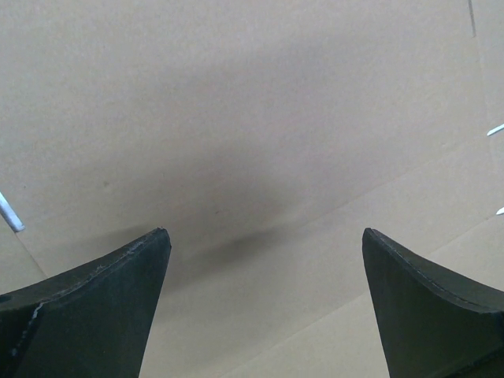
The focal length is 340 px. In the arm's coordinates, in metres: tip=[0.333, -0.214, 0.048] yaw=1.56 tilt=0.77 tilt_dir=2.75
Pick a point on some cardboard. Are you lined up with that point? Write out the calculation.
Cardboard: at (262, 126)
Where the gripper would land if lowered straight down: (246, 219)
Gap right in the image ≈ 0.008 m
Gap up in the image ≈ 0.047 m
Image right, in the arm's axes = (cos(yaw), sin(yaw)) = (cos(1.56), sin(1.56)) = (0.011, 1.000)
Image up, in the arm's axes = (-sin(yaw), cos(yaw)) = (-1.000, 0.011)
Move = gap right · image right + gap up · image up = 0.008 · (0.011, 1.000) + 0.047 · (-1.000, 0.011) = (-0.047, 0.009) m
New position = tip + move = (0.333, -0.214) + (-0.047, 0.009) = (0.286, -0.205) m
Length of the move = √((-0.047)² + 0.009²) = 0.048 m
Lined up (within 0.02 m)? 0.048 ≥ 0.02, so no
